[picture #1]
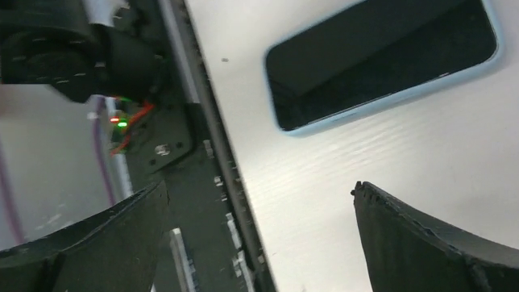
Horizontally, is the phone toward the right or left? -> Right
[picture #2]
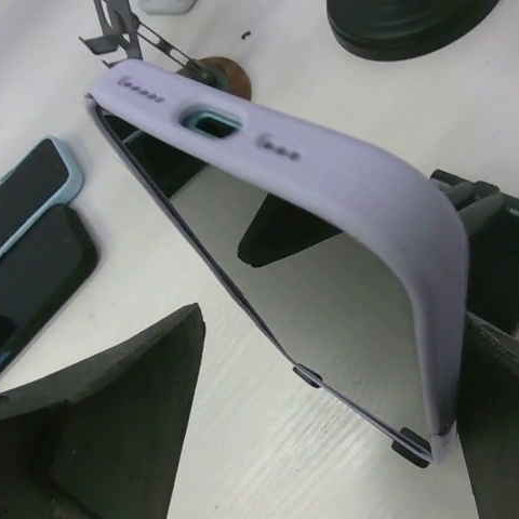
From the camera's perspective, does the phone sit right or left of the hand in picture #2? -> Left
